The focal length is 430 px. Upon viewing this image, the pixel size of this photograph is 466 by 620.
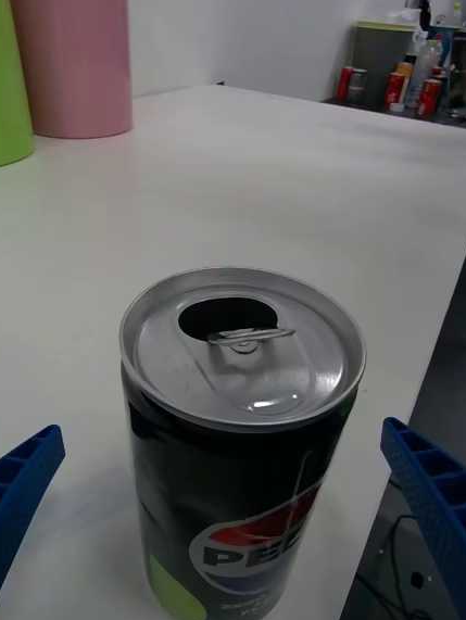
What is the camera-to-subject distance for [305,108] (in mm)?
810

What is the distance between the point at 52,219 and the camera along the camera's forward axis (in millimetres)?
361

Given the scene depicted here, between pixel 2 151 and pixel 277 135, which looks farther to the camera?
pixel 277 135

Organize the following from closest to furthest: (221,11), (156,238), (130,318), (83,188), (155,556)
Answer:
1. (130,318)
2. (155,556)
3. (156,238)
4. (83,188)
5. (221,11)

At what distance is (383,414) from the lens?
211 mm

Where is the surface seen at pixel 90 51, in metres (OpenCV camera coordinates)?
(-0.168, -0.305, 0.500)

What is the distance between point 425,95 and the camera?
1398 millimetres

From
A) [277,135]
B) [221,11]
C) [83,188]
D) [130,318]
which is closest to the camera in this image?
[130,318]

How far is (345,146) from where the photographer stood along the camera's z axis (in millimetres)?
606

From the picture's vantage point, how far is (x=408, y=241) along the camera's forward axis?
0.37 meters

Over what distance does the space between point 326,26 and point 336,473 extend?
148.7 centimetres

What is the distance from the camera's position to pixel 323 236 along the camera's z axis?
36.6cm

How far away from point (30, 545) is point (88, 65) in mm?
530

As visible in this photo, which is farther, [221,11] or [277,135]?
[221,11]

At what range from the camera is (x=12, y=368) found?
0.713 ft

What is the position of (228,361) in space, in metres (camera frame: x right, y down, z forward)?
(-0.001, 0.011, 0.088)

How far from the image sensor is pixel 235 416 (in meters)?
0.08

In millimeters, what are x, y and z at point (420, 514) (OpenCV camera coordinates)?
(50, 55, 114)

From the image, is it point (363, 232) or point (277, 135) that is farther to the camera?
point (277, 135)

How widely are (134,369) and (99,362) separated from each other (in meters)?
0.15

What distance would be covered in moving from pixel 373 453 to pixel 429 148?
57.4 cm

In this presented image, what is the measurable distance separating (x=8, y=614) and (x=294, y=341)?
128 mm
